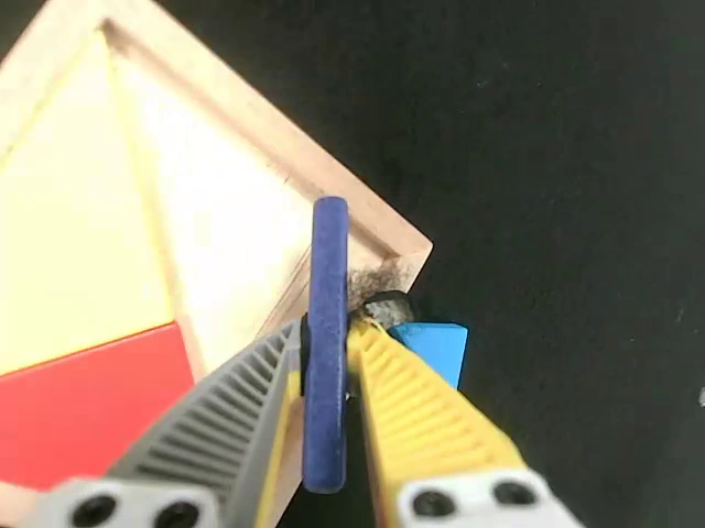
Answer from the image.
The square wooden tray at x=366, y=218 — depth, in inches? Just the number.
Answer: 6.2
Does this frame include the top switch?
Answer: Nope.
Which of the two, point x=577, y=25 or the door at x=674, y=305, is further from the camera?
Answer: Not in the image.
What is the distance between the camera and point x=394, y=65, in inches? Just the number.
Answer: 6.5
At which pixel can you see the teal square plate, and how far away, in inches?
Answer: Not in the image.
